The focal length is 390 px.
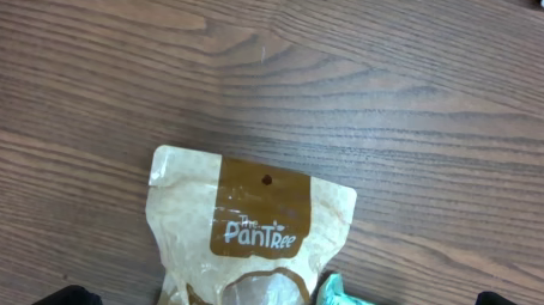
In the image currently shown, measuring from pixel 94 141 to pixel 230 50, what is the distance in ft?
0.407

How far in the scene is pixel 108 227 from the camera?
0.972ft

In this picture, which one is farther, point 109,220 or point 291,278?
point 109,220

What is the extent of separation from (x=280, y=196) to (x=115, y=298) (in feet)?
0.505

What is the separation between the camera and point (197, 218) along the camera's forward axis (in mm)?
244

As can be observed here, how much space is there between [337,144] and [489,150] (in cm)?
12.4

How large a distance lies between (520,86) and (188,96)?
10.37 inches

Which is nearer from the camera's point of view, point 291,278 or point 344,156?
point 291,278

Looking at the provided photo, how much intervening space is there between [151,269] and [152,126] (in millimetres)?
110

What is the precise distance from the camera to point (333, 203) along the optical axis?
0.292 metres

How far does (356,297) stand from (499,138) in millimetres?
172

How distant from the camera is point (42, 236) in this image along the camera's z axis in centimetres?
29.5

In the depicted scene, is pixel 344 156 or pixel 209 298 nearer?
pixel 209 298

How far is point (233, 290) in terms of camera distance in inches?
10.02

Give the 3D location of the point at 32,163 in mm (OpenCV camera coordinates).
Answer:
(-180, 8, 295)

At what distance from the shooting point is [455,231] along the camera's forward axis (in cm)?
30.6

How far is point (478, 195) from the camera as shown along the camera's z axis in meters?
0.307

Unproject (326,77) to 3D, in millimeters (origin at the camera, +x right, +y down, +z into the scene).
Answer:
(42, -58, 303)

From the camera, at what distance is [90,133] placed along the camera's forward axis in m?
0.297

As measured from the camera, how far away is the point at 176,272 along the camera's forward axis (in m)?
0.258

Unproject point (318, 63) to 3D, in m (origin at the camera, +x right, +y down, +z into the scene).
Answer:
(0.036, -0.068, 0.303)
